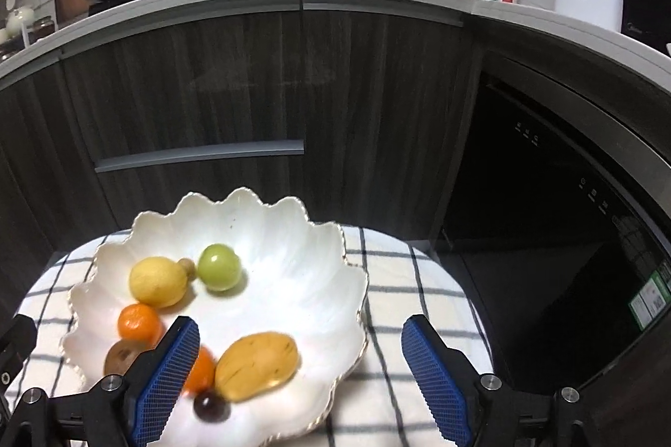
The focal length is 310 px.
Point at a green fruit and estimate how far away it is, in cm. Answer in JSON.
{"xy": [218, 266], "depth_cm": 30.0}
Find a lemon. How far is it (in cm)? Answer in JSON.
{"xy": [157, 279], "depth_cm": 27.7}
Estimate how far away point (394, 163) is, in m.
0.752
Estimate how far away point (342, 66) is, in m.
0.586
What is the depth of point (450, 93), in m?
0.618
